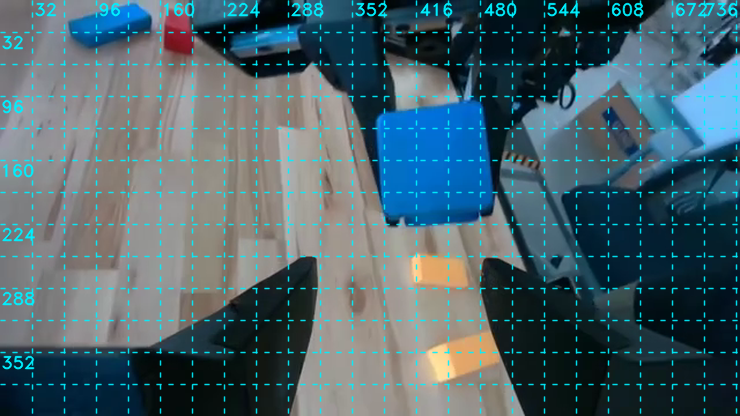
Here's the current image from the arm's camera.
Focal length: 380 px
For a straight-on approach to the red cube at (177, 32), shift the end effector 8.7 inches left and 3.9 inches up.
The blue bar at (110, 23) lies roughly 17.2 inches from the fingertips.
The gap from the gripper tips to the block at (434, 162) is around 1.3 inches.
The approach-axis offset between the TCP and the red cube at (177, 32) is 13.5 inches.
